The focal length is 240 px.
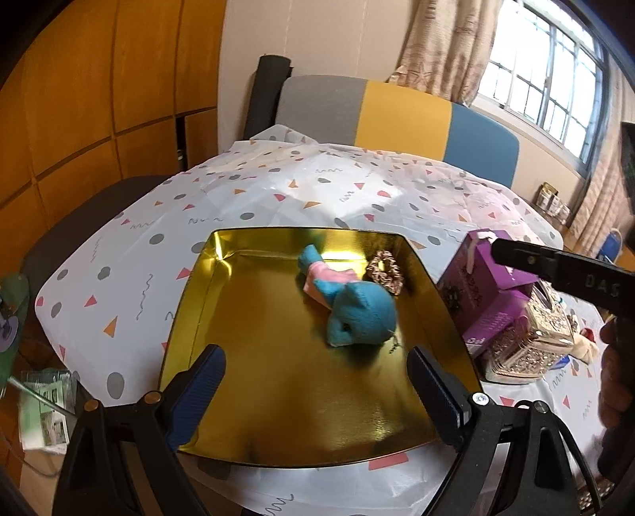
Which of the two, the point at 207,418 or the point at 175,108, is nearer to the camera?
the point at 207,418

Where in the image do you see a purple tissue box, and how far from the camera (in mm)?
(476,286), 218 mm

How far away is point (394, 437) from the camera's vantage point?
0.602 feet

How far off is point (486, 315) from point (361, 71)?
1.285 meters

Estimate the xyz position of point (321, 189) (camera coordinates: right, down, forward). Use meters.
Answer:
(0.013, -0.192, 0.512)

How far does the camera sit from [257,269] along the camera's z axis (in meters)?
0.333

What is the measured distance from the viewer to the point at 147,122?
718 mm

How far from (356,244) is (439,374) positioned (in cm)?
28.6

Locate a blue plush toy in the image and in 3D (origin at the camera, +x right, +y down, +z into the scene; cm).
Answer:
(357, 310), at (3.8, 2.9, 21.3)

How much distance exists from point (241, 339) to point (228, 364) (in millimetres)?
32

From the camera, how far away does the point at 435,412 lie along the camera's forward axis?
0.247 feet

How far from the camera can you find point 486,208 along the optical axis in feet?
1.918

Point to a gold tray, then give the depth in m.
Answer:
[191,302], 0.239 m

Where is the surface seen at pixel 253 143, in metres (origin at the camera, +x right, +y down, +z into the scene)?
(-0.251, -0.539, 0.855)

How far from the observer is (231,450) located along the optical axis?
0.163 metres

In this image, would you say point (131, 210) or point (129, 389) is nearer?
point (129, 389)

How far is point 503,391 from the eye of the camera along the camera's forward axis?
8.62 inches

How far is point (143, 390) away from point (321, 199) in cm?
45.1

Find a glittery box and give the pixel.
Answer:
(532,341)

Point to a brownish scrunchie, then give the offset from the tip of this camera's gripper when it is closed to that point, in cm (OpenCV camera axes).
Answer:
(385, 274), offset (9.4, -3.9, 18.8)

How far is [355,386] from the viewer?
0.729 feet

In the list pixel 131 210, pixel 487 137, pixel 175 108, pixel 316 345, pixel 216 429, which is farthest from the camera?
pixel 175 108
